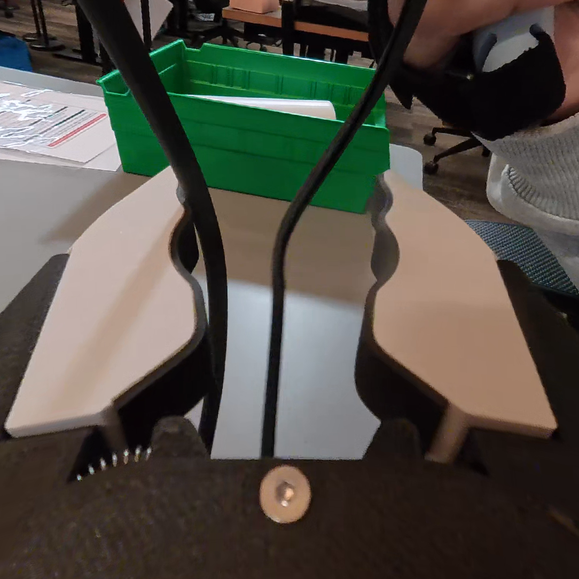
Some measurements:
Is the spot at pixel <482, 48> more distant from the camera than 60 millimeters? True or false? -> true
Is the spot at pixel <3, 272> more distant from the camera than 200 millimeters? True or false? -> true
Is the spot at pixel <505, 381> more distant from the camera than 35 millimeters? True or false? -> true
